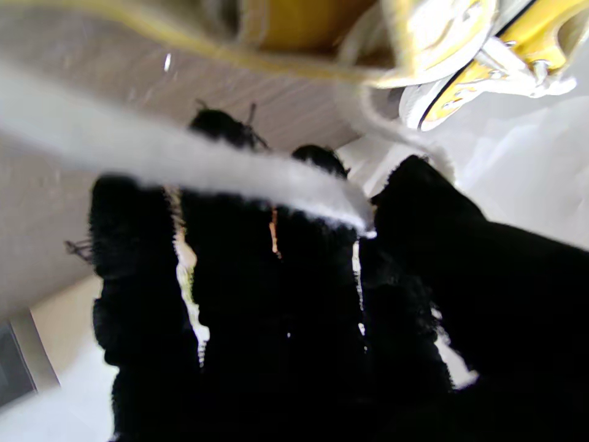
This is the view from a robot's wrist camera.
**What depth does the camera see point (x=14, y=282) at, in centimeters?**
32.2 cm

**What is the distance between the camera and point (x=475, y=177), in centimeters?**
48.6 cm

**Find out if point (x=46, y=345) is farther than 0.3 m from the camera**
yes

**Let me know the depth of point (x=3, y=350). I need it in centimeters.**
45.4 cm

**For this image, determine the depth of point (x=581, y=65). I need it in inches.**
20.2 in

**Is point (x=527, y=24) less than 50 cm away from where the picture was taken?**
yes

